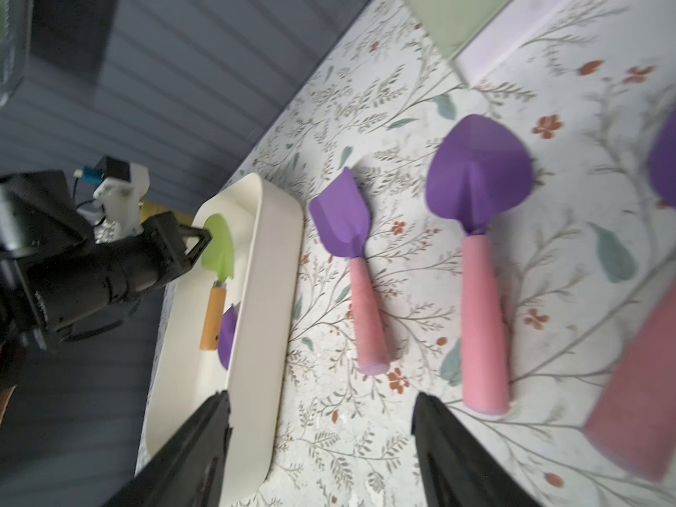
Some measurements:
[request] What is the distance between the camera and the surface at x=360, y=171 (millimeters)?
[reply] 334 millimeters.
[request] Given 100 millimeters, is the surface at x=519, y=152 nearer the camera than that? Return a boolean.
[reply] False
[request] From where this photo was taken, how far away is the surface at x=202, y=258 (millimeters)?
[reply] 378 millimeters.
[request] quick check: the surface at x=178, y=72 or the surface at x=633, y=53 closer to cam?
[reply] The surface at x=633, y=53.
